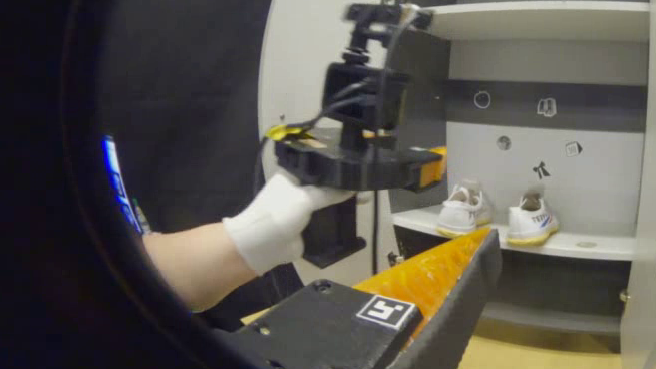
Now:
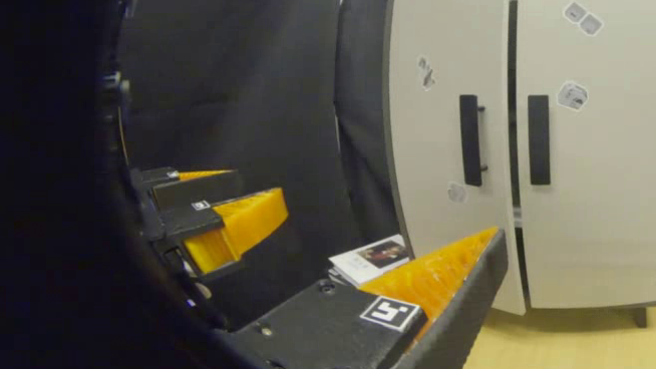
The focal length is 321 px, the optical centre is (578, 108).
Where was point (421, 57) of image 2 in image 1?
moved
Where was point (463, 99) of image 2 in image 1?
moved
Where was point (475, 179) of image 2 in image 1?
moved
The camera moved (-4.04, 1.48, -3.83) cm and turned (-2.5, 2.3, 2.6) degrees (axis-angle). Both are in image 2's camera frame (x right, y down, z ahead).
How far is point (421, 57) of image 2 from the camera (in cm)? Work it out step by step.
Match in image 1: it moved, so can't triangulate
Estimated depth ≈ 46.8 cm
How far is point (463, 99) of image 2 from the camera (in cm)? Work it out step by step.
Match in image 1: it moved, so can't triangulate
Estimated depth ≈ 44.4 cm
